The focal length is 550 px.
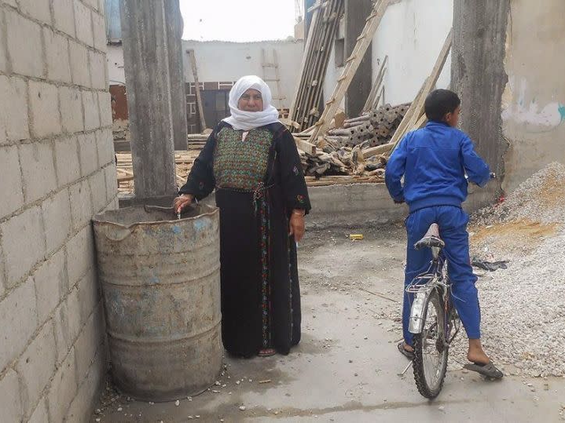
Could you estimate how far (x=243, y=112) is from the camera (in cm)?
357

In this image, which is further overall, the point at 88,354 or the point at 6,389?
the point at 88,354

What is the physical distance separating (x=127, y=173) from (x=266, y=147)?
5230mm

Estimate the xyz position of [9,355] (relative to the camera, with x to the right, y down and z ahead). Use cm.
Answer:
(-100, 52, 193)

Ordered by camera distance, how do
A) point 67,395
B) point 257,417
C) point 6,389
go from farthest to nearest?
1. point 257,417
2. point 67,395
3. point 6,389

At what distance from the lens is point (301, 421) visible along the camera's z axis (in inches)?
120

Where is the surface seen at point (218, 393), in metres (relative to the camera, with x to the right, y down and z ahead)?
(-0.39, 1.11, 3.31)

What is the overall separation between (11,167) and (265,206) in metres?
1.83

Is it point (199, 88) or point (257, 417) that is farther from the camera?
point (199, 88)

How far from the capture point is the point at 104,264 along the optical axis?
3.02 meters

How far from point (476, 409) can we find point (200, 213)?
2.02 metres

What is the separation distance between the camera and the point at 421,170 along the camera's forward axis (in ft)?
10.8

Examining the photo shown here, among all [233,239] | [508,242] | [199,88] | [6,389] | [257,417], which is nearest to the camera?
[6,389]

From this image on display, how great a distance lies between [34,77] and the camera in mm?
2330

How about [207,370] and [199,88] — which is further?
[199,88]

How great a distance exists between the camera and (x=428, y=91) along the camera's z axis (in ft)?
28.0

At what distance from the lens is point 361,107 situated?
1374cm

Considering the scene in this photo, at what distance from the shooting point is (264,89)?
361cm

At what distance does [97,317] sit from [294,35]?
77.6ft

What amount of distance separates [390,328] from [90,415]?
2.30 m

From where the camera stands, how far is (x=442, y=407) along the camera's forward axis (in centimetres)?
315

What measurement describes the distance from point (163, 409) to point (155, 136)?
3809 mm

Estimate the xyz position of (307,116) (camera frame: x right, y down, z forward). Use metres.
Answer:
(0.61, -2.32, 13.41)
